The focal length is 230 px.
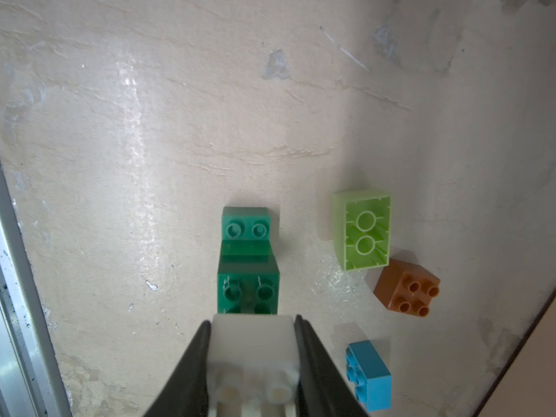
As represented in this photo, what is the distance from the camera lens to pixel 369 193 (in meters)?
0.167

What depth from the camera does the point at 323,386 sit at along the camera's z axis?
0.216ft

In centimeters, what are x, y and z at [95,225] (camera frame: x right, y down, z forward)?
(-12.6, 1.1, 14.9)

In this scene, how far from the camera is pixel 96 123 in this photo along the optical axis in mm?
134

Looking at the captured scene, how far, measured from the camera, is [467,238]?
0.207 m

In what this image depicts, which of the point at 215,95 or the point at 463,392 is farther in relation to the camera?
the point at 463,392

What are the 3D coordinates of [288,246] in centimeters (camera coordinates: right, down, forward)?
(0.7, 2.7, 17.9)

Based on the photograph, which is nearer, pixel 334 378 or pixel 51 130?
pixel 334 378

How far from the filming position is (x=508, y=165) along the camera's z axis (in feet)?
0.639

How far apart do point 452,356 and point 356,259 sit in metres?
0.162

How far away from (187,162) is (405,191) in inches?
6.25

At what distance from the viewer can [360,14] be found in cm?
14.8

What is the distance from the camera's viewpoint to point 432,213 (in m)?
0.195

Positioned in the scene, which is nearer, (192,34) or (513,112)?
(192,34)

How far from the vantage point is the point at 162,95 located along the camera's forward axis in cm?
13.7

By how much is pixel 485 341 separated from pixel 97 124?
0.363m

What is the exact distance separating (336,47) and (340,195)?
88 millimetres

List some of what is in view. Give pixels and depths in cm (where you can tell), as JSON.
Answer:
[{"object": "desk", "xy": [140, 144], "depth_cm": 14.2}, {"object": "cream brick", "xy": [253, 349]}, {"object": "dark green lego", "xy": [248, 281]}]
